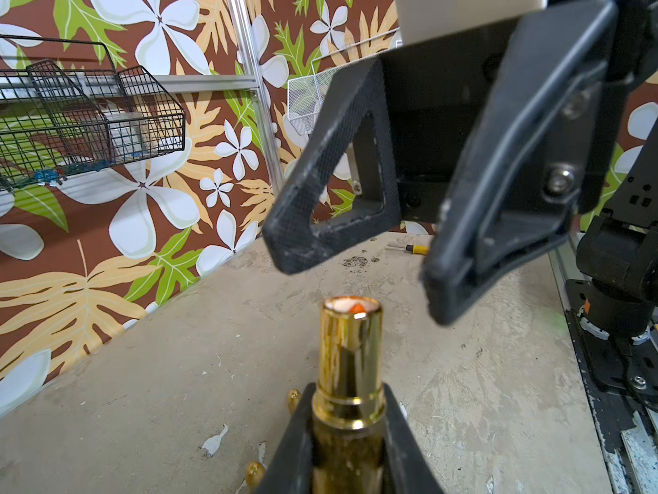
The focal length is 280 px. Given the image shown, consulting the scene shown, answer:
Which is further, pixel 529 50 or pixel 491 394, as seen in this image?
pixel 491 394

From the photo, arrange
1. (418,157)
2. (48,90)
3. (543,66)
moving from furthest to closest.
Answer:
(48,90) > (418,157) > (543,66)

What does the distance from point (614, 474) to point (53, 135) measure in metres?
0.81

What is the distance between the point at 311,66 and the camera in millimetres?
704

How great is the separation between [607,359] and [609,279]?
9.2 centimetres

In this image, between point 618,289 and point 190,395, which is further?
point 190,395

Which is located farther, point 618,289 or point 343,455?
point 618,289

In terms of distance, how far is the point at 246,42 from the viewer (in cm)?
75.9

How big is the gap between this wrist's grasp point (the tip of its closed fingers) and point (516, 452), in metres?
0.28

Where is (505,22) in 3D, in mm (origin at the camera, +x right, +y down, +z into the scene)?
(52, -62, 77)

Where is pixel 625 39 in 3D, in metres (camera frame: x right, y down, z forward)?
(0.084, -0.055, 0.071)

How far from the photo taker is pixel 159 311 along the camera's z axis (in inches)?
23.21

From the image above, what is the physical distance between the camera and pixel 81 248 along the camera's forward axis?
52.2 centimetres

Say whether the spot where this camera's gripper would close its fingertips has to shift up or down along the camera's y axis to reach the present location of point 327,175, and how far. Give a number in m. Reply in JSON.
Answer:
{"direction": "up", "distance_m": 0.069}

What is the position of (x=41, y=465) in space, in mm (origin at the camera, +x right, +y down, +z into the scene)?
(-332, 238, 352)

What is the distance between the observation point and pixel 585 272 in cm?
32.6

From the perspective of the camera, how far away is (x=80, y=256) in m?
0.52

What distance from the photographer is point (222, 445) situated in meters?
0.33

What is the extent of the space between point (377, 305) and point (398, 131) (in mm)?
81

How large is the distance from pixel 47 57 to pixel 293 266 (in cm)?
63.6

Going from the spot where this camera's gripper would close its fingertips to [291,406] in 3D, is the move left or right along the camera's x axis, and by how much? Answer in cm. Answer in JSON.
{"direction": "left", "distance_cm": 4.9}

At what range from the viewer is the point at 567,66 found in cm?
5.6

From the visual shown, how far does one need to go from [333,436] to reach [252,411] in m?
0.34

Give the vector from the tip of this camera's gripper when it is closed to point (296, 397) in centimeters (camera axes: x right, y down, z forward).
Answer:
(-4.4, 11.2, 22.7)

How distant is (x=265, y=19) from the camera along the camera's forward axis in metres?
0.72

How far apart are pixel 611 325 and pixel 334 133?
1.474 ft

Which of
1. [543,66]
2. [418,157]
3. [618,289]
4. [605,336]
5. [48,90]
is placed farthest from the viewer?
[48,90]
